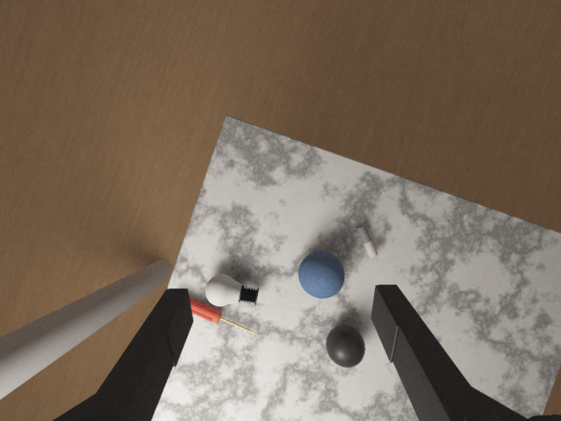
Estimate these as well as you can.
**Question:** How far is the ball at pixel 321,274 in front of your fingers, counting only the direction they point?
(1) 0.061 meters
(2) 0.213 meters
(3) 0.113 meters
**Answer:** 2

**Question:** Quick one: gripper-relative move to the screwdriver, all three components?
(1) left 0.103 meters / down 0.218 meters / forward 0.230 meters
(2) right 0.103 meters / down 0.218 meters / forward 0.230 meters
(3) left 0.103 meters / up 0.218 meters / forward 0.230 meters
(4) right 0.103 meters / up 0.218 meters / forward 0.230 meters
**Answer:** 1

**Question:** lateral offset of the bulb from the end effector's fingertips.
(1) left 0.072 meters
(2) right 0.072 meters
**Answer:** 1

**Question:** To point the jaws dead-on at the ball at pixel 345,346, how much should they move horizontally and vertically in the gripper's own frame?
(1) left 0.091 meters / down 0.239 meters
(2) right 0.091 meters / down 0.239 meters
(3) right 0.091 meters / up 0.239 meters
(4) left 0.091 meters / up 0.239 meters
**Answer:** 2

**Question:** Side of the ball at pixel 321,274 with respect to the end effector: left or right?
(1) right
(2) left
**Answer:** 1

